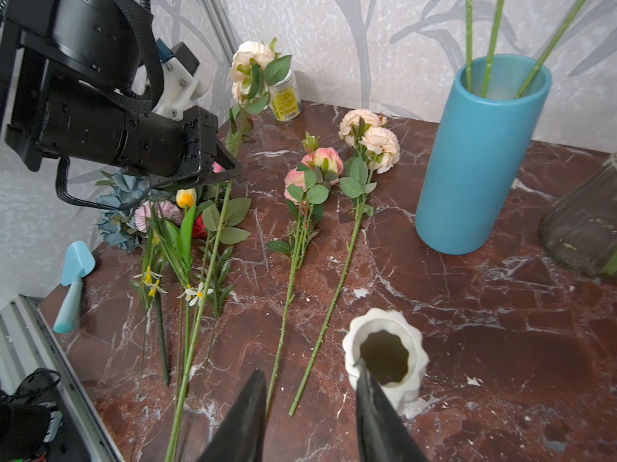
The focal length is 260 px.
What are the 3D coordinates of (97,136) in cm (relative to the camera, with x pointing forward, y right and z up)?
(20.9, -16.9, 7.1)

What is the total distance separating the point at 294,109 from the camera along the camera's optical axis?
64.3 cm

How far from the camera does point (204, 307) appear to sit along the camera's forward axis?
42.8 cm

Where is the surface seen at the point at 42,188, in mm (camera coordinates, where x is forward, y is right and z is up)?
(527, -537, 80)

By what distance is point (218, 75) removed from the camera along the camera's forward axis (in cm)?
74.0

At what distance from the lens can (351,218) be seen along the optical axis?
45.5 centimetres

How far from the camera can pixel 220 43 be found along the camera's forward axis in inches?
27.81

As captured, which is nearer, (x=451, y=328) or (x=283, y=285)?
(x=451, y=328)

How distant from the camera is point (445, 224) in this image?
329 mm

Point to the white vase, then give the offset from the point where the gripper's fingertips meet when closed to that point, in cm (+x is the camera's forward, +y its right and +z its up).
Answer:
[408,394], offset (6.3, 6.1, -4.2)

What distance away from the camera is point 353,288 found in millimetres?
385

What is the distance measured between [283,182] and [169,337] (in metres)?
0.331

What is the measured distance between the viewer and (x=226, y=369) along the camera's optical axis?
0.365 metres

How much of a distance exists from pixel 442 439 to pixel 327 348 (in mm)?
150

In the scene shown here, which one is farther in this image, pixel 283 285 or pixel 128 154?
pixel 283 285

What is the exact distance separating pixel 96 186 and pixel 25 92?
0.512 metres

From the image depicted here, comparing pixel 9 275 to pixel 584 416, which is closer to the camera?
pixel 584 416

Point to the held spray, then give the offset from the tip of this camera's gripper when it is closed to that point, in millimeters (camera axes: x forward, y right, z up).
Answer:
(252, 67), offset (290, -83, 276)

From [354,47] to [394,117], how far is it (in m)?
0.157
